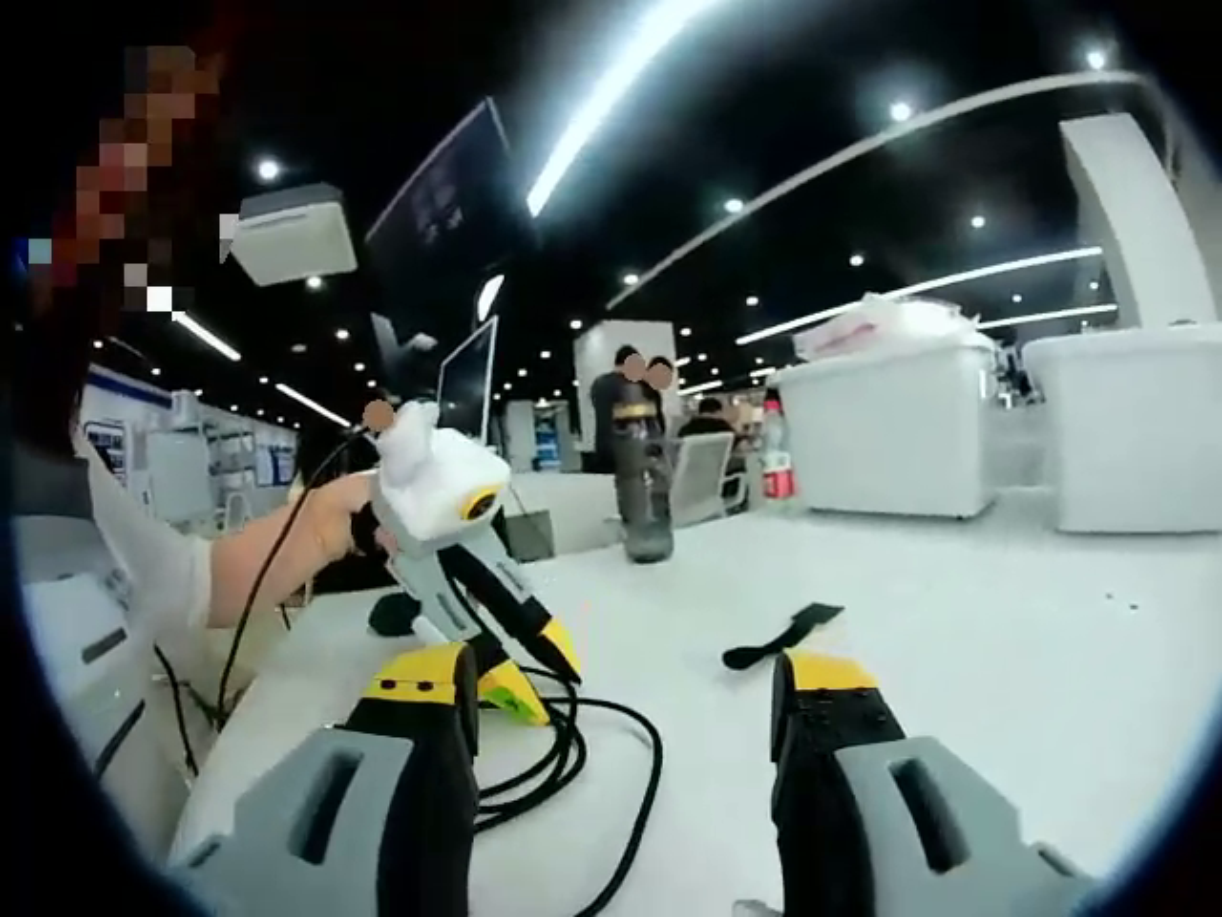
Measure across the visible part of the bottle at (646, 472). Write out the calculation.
Physical size ≈ 7.8 cm
Opposite edges: (614, 474), (670, 471)
Size in pixels = √((670 − 614)² + (474 − 471)²) = 56 px
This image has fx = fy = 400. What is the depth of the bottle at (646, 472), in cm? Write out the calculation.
Distance = focal length × physical size / size in pixels = 400 × 7.8 / 56 = 55.7 cm
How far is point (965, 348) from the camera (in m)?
0.41
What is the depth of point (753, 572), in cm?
45.8
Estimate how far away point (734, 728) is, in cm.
18.5
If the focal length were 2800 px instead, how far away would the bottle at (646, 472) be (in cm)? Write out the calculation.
Distance = focal length × physical size / size in pixels = 2800 × 7.8 / 56 = 390.0 cm
